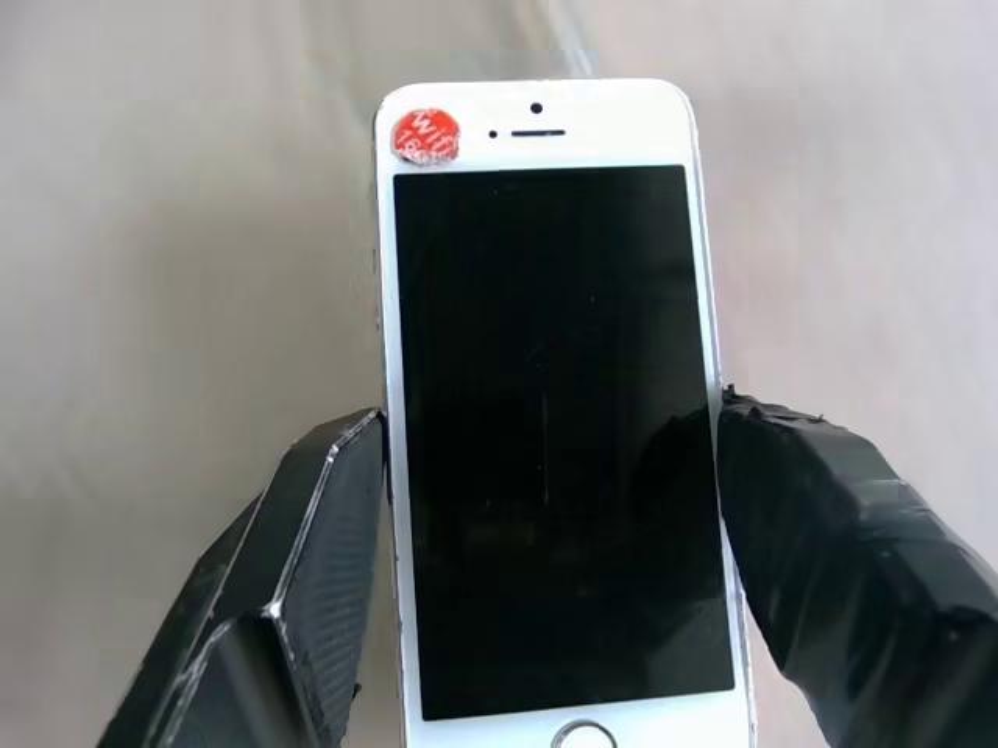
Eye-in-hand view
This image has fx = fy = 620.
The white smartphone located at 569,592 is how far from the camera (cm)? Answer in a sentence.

The distance between the lens and the white smartphone located at 569,592 is 9.4 cm.

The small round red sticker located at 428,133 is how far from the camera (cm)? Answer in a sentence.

The distance between the lens and the small round red sticker located at 428,133 is 10.7 cm.

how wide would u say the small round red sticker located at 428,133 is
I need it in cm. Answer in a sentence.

The real-world width of the small round red sticker located at 428,133 is close to 1.1 cm.

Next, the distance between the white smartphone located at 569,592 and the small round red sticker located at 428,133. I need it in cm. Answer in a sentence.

A straight line from the white smartphone located at 569,592 to the small round red sticker located at 428,133 would be 8.0 cm long.

